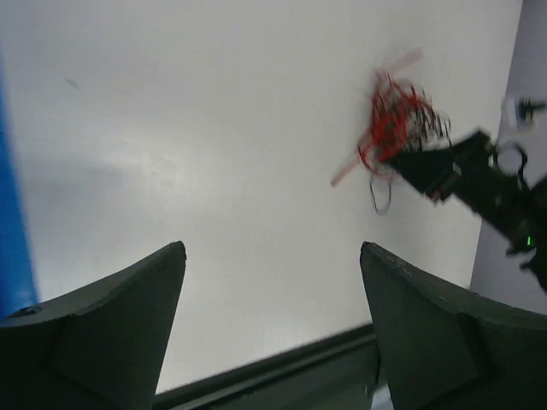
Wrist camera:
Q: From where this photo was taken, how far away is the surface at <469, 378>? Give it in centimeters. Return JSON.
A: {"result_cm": 6.5}
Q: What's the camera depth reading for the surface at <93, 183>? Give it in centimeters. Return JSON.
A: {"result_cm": 25.3}
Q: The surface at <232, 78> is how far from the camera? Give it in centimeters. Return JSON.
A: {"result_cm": 31.0}
